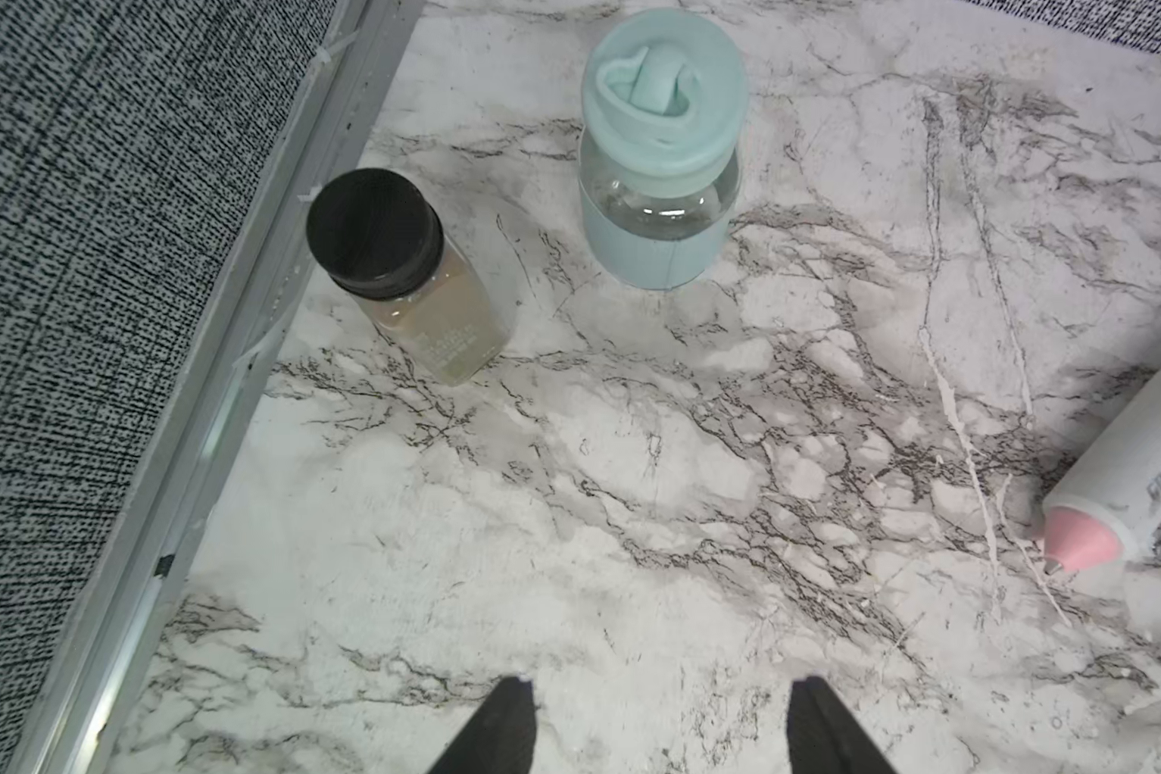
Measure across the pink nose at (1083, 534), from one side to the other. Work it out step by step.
Actual span ≈ 2.5 cm
Edges: (1083, 513), (1083, 568)
Span in the image = 568 − 513 = 55 px
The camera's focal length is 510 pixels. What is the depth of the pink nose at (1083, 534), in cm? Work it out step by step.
Distance from the camera = focal length × actual span / span in the image = 510 × 2.5 / 55 = 23.2 cm
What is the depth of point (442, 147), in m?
0.294
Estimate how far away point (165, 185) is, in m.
0.265
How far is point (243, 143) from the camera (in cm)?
30.1
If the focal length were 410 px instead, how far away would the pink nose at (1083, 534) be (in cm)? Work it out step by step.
Distance from the camera = focal length × actual span / span in the image = 410 × 2.5 / 55 = 18.6 cm
